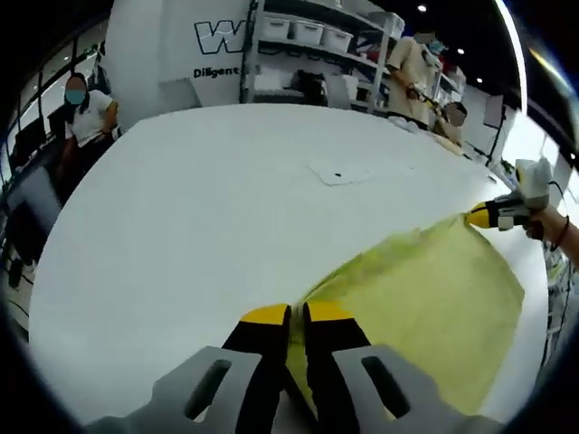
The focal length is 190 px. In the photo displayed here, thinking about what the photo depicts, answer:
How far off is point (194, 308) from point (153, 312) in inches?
1.42

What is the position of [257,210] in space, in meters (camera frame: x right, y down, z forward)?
(-0.038, -0.007, 0.198)

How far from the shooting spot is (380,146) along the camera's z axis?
0.435 meters

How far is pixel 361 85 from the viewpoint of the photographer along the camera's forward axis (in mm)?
2016

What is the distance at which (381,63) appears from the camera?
60.81 inches

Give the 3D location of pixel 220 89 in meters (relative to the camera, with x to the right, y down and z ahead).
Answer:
(-0.853, -1.480, 1.739)

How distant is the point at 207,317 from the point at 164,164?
0.259 metres

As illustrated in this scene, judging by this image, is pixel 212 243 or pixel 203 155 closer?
pixel 212 243

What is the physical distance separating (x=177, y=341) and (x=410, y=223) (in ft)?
0.887

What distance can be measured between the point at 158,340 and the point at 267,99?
6.796 feet

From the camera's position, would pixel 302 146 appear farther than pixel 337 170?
Yes

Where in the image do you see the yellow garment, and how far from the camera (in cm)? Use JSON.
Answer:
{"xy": [425, 307], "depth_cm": 12.1}

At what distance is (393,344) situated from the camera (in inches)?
3.89

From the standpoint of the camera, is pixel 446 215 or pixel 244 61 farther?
pixel 244 61

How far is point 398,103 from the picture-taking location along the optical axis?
3.325ft

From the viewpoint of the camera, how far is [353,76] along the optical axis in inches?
85.06

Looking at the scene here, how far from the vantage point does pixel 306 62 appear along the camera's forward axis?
1.885 metres

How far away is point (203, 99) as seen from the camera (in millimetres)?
1724

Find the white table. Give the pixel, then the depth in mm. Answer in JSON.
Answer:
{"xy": [217, 208], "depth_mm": 192}
